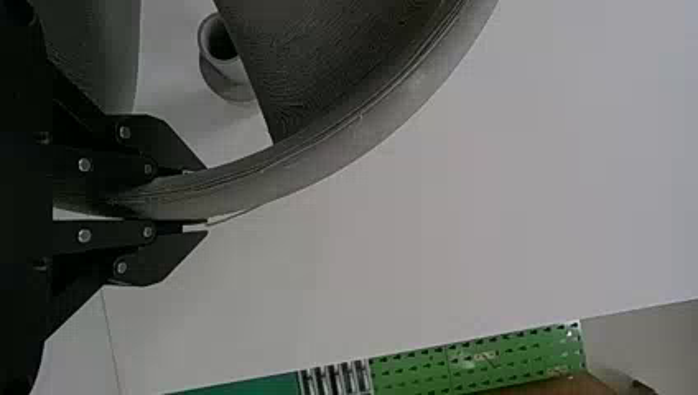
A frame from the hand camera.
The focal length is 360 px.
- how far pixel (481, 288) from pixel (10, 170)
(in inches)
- It comes to 15 in.
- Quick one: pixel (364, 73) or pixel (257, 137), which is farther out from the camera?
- Looks like pixel (257, 137).
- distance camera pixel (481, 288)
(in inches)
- The depth is 15 in.
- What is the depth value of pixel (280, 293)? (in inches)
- Maybe 14 in.
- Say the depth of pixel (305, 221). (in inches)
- Looks like 14 in.
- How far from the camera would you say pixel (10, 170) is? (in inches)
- Roughly 3 in from the viewpoint.
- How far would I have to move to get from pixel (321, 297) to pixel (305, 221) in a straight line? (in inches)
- The distance is about 3 in.
